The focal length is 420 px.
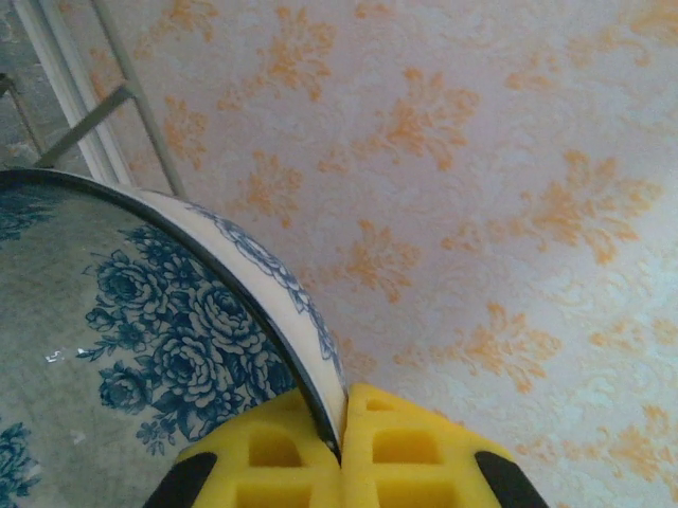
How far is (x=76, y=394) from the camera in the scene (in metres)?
0.129

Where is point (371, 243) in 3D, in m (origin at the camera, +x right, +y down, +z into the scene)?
(0.018, -0.004, 0.273)

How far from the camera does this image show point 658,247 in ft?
0.642

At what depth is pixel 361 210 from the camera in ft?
0.882

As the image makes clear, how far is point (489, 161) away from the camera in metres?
0.221

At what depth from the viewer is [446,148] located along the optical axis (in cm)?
23.0

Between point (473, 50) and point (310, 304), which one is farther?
point (473, 50)

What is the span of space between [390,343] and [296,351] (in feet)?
0.755

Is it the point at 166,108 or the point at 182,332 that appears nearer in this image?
the point at 182,332

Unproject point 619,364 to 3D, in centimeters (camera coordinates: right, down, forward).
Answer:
(14.8, 6.1, 22.0)

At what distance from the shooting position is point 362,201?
0.874ft

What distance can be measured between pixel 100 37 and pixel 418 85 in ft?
0.911

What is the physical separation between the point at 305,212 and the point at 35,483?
20.5 cm

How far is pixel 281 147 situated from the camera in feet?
0.933

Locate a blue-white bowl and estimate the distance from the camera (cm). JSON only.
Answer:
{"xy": [127, 318], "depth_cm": 12.9}

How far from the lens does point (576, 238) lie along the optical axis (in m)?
0.212

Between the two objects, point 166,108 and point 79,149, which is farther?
point 166,108

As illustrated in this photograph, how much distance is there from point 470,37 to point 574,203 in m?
0.099
